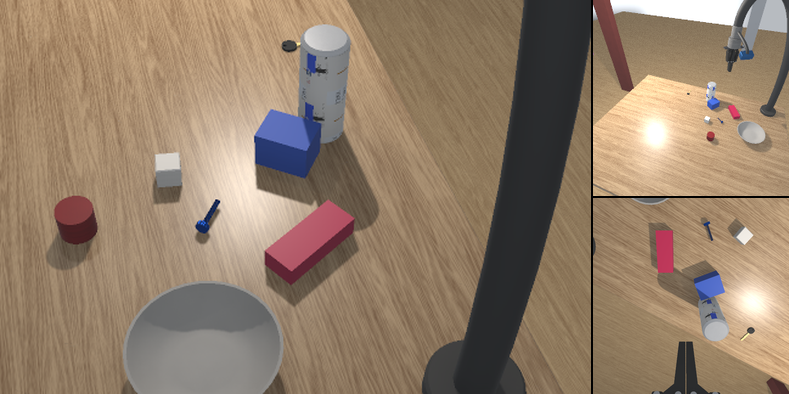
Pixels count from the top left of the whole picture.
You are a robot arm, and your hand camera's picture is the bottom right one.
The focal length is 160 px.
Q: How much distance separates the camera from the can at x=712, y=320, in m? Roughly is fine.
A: About 0.30 m from the camera.
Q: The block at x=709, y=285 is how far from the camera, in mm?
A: Approximately 368 mm.
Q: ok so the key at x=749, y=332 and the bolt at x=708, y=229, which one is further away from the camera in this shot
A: The farther one is the key.
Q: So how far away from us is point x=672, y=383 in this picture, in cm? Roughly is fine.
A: Somewhere near 158 cm.
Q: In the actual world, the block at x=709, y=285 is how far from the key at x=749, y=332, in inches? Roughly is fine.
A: 8 in or so.
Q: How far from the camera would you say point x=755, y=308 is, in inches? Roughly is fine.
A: It's 17 in away.
